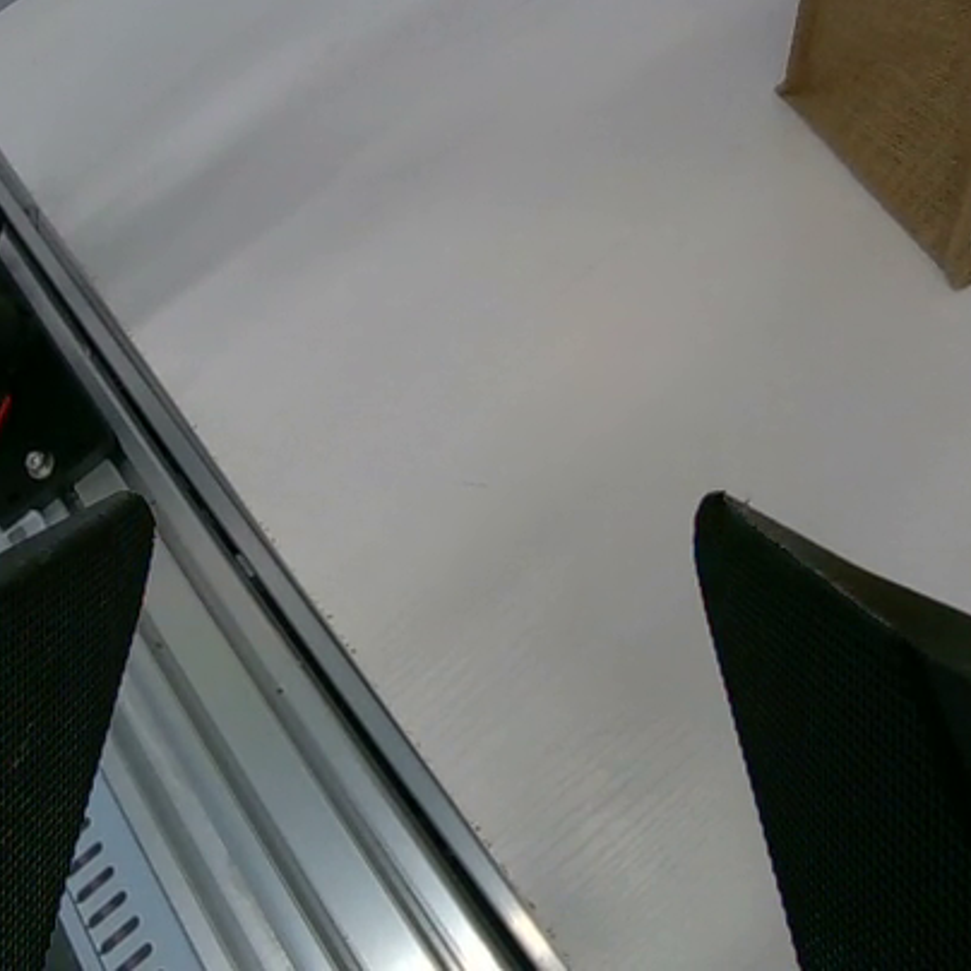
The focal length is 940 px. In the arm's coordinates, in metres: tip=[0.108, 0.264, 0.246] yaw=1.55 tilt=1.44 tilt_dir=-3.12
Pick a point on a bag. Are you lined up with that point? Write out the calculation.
Bag: pixel (926, 34)
Spot straight below the gripper: (601, 764)
Offset right in the image ≈ 0.158 m
Offset up in the image ≈ 0.245 m
Image right, in the arm's axes = (cos(yaw), sin(yaw)) = (cos(1.55), sin(1.55)) = (0.021, 1.000)
Image up, in the arm's axes = (-sin(yaw), cos(yaw)) = (-1.000, 0.021)
Move = offset right · image right + offset up · image up = 0.158 · (0.021, 1.000) + 0.245 · (-1.000, 0.021) = (-0.242, 0.163) m
Target = tip + move = (0.108, 0.264) + (-0.242, 0.163) = (-0.134, 0.427) m
Distance to move = √((-0.242)² + 0.163²) = 0.292 m
Lined up (within 0.02 m)? 0.292 ≥ 0.02, so no
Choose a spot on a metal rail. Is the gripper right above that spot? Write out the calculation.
Metal rail: pixel (229, 614)
Spot straight below the gripper: (601, 764)
Offset right in the image ≈ -0.151 m
Offset up in the image ≈ 0.066 m
Image right, in the arm's axes = (cos(yaw), sin(yaw)) = (cos(1.55), sin(1.55)) = (0.021, 1.000)
Image up, in the arm's axes = (-sin(yaw), cos(yaw)) = (-1.000, 0.021)
Move = offset right · image right + offset up · image up = -0.151 · (0.021, 1.000) + 0.066 · (-1.000, 0.021) = (-0.069, -0.150) m
Target = tip + move = (0.108, 0.264) + (-0.069, -0.150) = (0.039, 0.114) m
Distance to move = √((-0.069)² + (-0.150)²) = 0.165 m
Lined up (within 0.02 m)? 0.165 ≥ 0.02, so no
